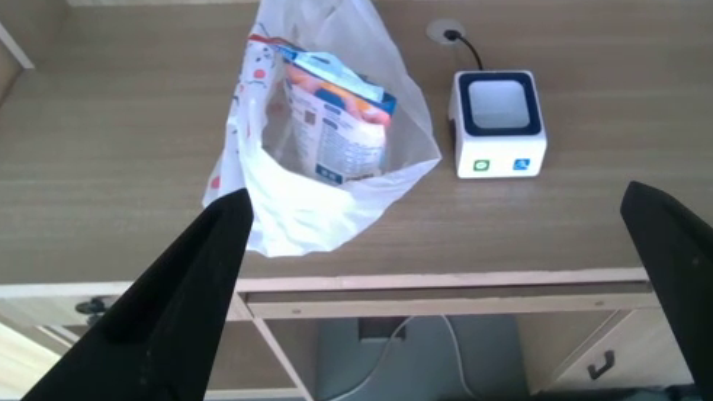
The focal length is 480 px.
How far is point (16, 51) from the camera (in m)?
0.636
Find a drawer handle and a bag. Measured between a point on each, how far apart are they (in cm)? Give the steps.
Drawer handle: pixel (596, 372), depth ~ 86.4 cm
Bag: pixel (318, 12), depth ~ 59.6 cm
Offset across the image ~ 70.1 cm
Depth offset = 86.4 - 59.6 = 26.8 cm
Distance = sqrt(offset across the image**2 + depth offset**2) = sqrt(70.1**2 + 26.8**2) = 75.0 cm
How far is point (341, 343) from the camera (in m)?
1.177
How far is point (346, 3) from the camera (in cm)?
57.9
